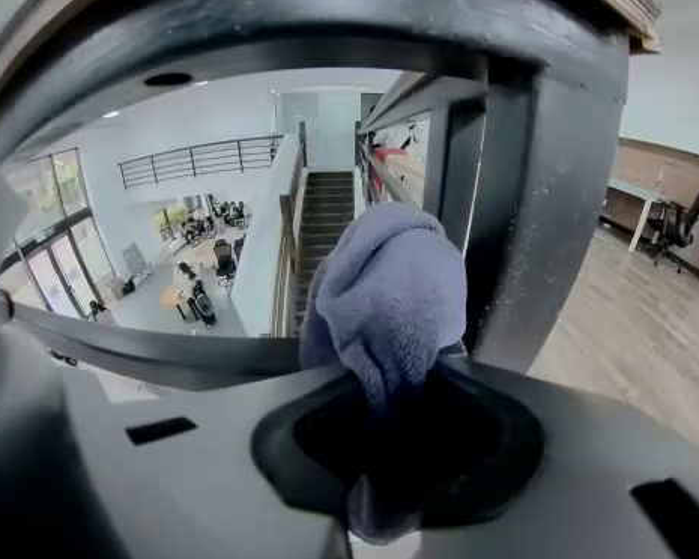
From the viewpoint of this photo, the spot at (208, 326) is 5.28 m away.
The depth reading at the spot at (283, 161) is 4.23 m.
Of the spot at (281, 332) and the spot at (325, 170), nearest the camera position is the spot at (281, 332).
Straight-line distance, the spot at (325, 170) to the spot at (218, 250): 3.75 m.
